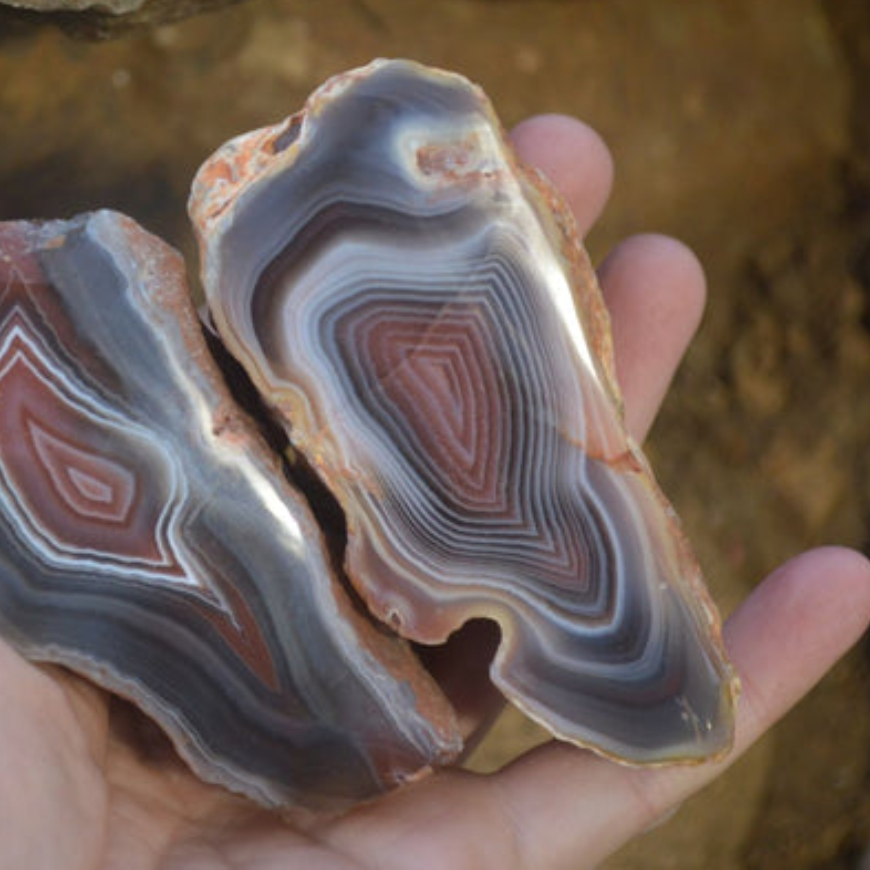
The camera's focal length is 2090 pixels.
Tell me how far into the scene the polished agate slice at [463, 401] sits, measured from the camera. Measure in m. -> About 0.304 m.
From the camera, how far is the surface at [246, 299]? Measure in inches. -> About 11.8 in.
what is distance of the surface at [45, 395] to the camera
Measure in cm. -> About 30.5 cm.
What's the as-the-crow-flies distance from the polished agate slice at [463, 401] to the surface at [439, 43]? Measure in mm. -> About 135 mm.
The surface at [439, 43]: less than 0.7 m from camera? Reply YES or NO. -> YES.
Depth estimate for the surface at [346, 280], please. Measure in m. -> About 0.302 m.
